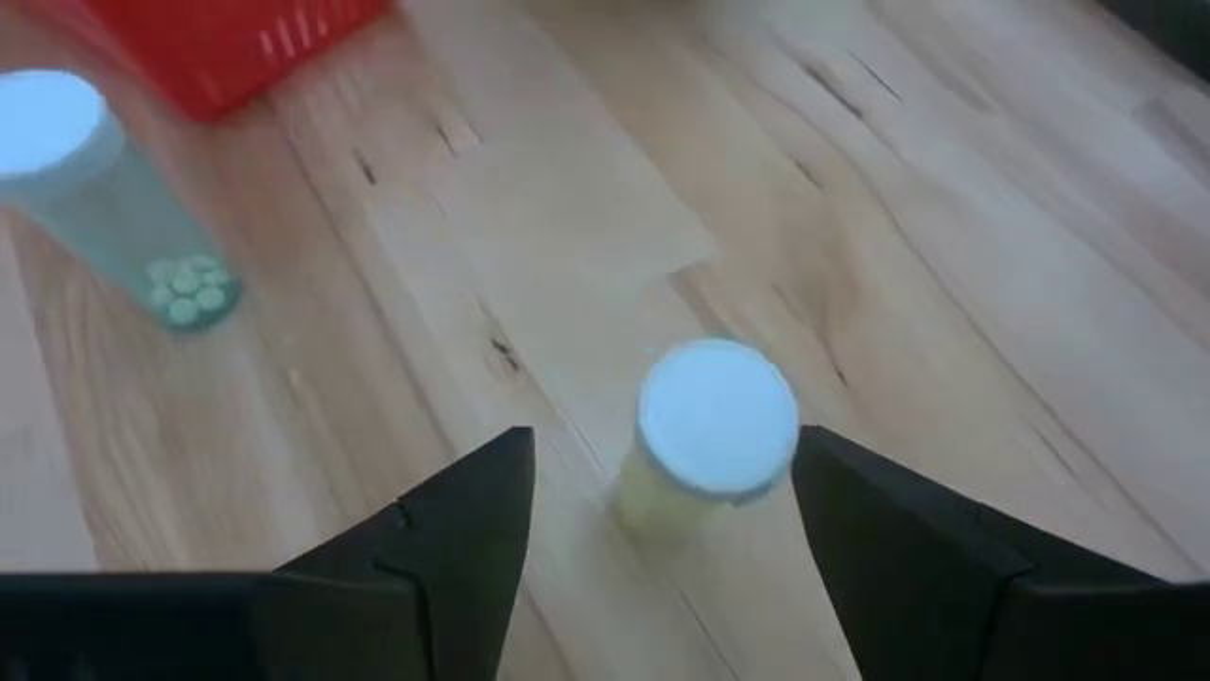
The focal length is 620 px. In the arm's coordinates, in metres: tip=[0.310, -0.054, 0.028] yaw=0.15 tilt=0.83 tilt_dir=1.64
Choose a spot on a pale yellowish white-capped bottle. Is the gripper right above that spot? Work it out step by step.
Pale yellowish white-capped bottle: at (715, 424)
Where the gripper would land: (667, 448)
Error right in the image ≈ 0.005 m
Error up in the image ≈ -0.001 m
Image right, in the arm's axes = (cos(yaw), sin(yaw)) = (cos(0.15), sin(0.15)) = (0.989, 0.149)
Image up, in the arm's axes = (-sin(yaw), cos(yaw)) = (-0.149, 0.989)
Move = error right × image right + error up × image up = 0.005 × (0.989, 0.149) + (-0.001) × (-0.149, 0.989) = (0.005, 0.000) m
Target = tip + move = (0.310, -0.054) + (0.005, 0.000) = (0.315, -0.054) m
Distance to move = √(0.005² + 0.000²) = 0.005 m
Lined up (within 0.02 m)? 0.005 < 0.02, so yes
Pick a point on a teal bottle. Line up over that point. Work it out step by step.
Teal bottle: at (78, 171)
Where the gripper would land: (667, 448)
Error right in the image ≈ -0.110 m
Error up in the image ≈ 0.046 m
Image right, in the arm's axes = (cos(yaw), sin(yaw)) = (cos(0.15), sin(0.15)) = (0.989, 0.149)
Image up, in the arm's axes = (-sin(yaw), cos(yaw)) = (-0.149, 0.989)
Move = error right × image right + error up × image up = -0.110 × (0.989, 0.149) + 0.046 × (-0.149, 0.989) = (-0.116, 0.029) m
Target = tip + move = (0.310, -0.054) + (-0.116, 0.029) = (0.194, -0.025) m
Distance to move = √((-0.116)² + 0.029²) = 0.120 m
Lined up already (within 0.02 m)? 0.120 ≥ 0.02, so no
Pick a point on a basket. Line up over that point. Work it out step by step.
Basket: at (225, 38)
Where the gripper would land: (667, 448)
Error right in the image ≈ -0.119 m
Error up in the image ≈ 0.122 m
Image right, in the arm's axes = (cos(yaw), sin(yaw)) = (cos(0.15), sin(0.15)) = (0.989, 0.149)
Image up, in the arm's axes = (-sin(yaw), cos(yaw)) = (-0.149, 0.989)
Move = error right × image right + error up × image up = -0.119 × (0.989, 0.149) + 0.122 × (-0.149, 0.989) = (-0.136, 0.103) m
Target = tip + move = (0.310, -0.054) + (-0.136, 0.103) = (0.174, 0.049) m
Distance to move = √((-0.136)² + 0.103²) = 0.171 m
Lined up already (within 0.02 m)? 0.171 ≥ 0.02, so no
